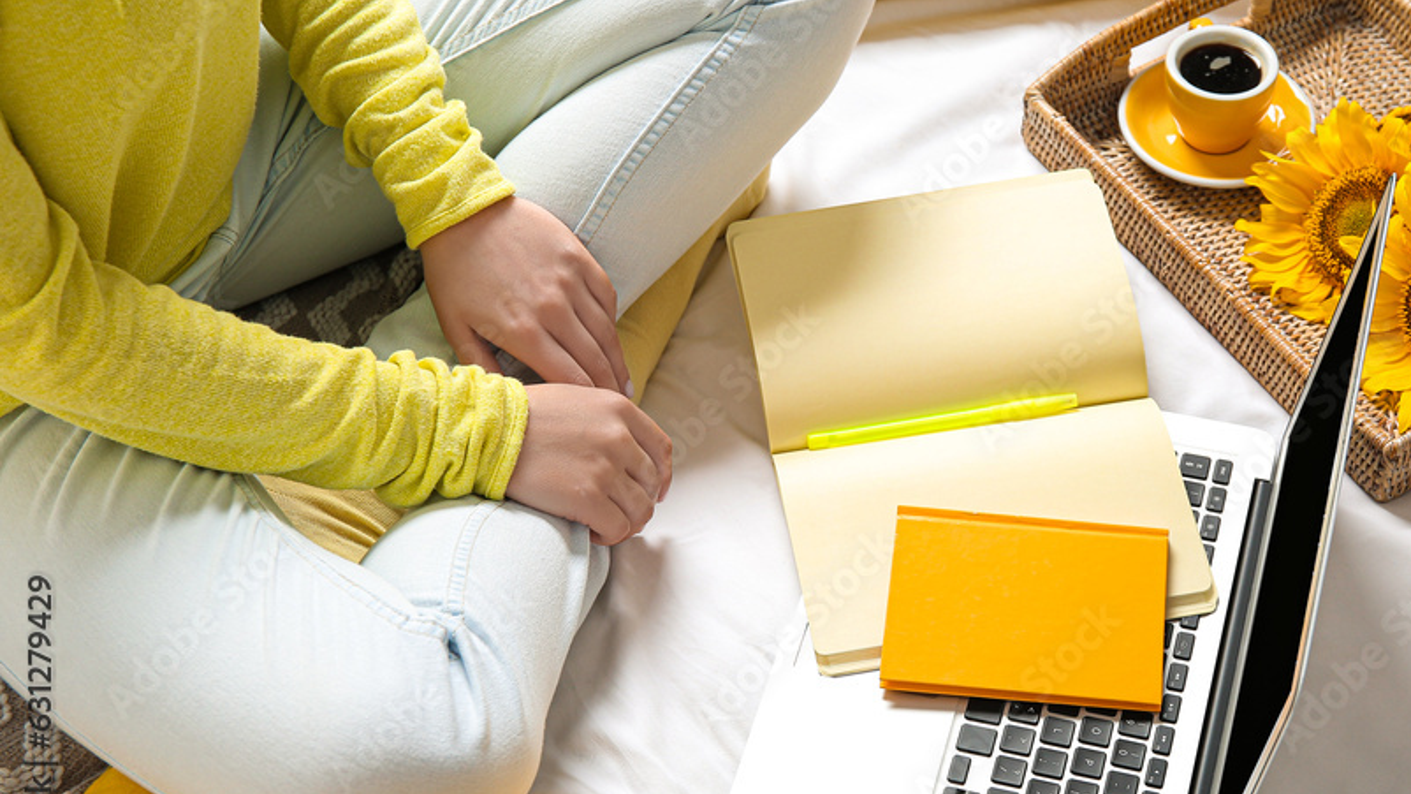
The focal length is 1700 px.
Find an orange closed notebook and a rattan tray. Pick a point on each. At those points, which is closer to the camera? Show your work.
Orange closed notebook: pixel (1024, 608), depth: about 82.5 cm
Rattan tray: pixel (1204, 236), depth: about 97.7 cm
Compare the depths: 82.5 < 97.7
Closer: orange closed notebook
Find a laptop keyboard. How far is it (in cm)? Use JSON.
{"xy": [1081, 757], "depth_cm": 80.3}
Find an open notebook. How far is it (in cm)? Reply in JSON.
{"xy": [945, 358], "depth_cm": 89.3}
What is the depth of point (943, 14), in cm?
111.3
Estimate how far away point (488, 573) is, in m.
0.788
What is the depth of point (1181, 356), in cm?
95.9
